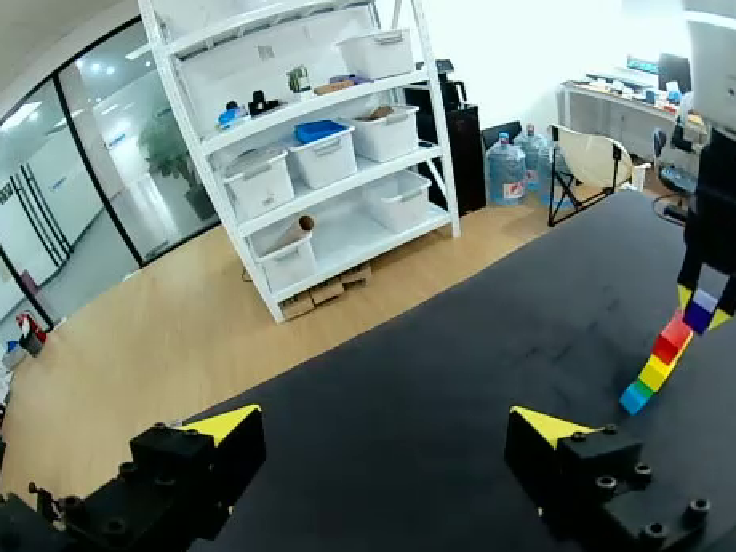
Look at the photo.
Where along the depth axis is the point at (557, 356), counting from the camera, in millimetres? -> It's roughly 401 mm from the lens.
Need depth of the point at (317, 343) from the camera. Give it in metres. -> Its depth is about 1.532 m.
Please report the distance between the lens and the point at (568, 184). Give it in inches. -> Estimated at 65.1 in.
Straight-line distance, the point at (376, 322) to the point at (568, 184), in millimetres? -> About 1350 mm.
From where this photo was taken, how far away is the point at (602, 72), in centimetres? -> Somewhere near 211.1 cm.
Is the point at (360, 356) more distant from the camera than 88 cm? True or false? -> false
